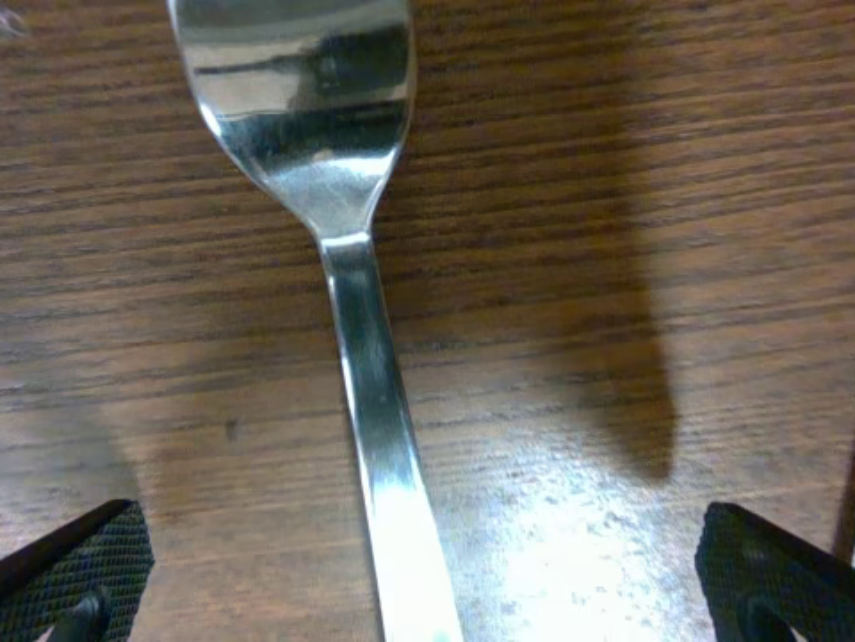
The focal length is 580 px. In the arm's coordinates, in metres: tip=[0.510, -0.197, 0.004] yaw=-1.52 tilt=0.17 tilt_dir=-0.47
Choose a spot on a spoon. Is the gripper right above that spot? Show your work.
Spoon: at (298, 63)
Going straight down, the gripper lands at: (412, 499)
Gap right in the image ≈ -0.014 m
Gap up in the image ≈ 0.070 m
Image right, in the arm's axes = (cos(yaw), sin(yaw)) = (cos(-1.52), sin(-1.52)) = (0.051, -0.999)
Image up, in the arm's axes = (-sin(yaw), cos(yaw)) = (0.999, 0.051)
Move = gap right * image right + gap up * image up = -0.014 * (0.051, -0.999) + 0.070 * (0.999, 0.051) = (0.069, 0.018) m
New position = tip + move = (0.510, -0.197) + (0.069, 0.018) = (0.579, -0.179) m
Length of the move = sqrt(0.069^2 + 0.018^2) = 0.071 m
Lined up (within 0.02 m)? 0.071 >= 0.02, so no
